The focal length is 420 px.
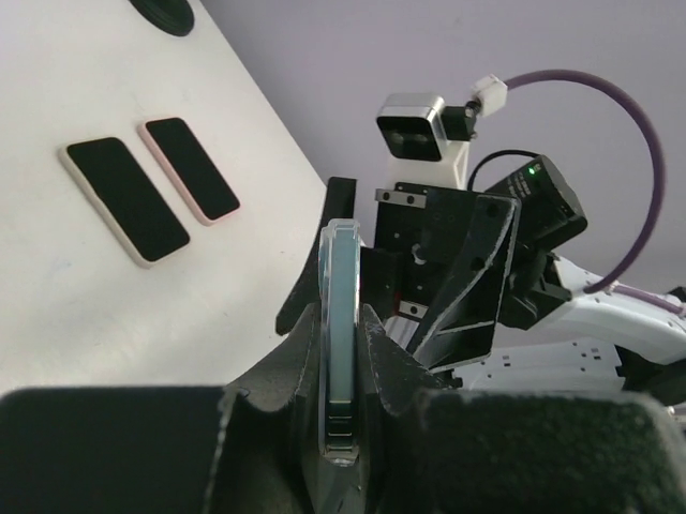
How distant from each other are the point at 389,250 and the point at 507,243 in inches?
3.59

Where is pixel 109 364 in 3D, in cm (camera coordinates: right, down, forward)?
(-21.4, 9.2, 37.8)

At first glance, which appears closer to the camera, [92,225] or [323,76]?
[92,225]

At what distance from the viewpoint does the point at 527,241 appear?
33.0 centimetres

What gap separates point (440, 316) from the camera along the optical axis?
23.2 cm

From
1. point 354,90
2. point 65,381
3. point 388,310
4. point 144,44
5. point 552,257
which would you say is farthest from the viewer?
point 354,90

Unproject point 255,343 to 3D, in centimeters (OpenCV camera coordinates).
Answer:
(-11.0, 9.8, 51.5)

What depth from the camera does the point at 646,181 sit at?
0.65m

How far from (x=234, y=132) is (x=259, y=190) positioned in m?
0.10

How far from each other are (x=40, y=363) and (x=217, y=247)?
9.20 inches

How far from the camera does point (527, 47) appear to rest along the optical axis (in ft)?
2.10

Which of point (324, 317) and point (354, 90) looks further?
point (354, 90)

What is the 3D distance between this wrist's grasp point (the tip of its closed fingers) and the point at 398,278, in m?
0.16

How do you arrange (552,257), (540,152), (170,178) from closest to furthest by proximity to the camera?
1. (552,257)
2. (170,178)
3. (540,152)

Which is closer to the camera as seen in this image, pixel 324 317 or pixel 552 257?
pixel 324 317

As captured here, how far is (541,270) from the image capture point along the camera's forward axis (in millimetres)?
358

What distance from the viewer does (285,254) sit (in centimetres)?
62.7

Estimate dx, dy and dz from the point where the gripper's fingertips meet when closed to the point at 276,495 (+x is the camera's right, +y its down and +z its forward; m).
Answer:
(-0.007, 0.012, -0.097)

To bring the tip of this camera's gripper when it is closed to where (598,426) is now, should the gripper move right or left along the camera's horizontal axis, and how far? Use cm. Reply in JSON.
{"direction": "right", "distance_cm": 2.1}

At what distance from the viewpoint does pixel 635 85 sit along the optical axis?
60.7cm

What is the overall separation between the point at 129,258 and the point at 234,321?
13.7cm

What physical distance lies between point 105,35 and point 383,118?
0.47 metres

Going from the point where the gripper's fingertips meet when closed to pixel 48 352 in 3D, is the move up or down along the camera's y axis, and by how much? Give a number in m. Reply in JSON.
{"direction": "down", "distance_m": 0.057}

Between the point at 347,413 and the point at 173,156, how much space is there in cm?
49.7

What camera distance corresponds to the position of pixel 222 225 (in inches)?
21.83

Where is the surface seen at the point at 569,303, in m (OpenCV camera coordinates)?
(0.207, 0.037, 0.386)

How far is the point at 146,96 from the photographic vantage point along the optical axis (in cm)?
54.5
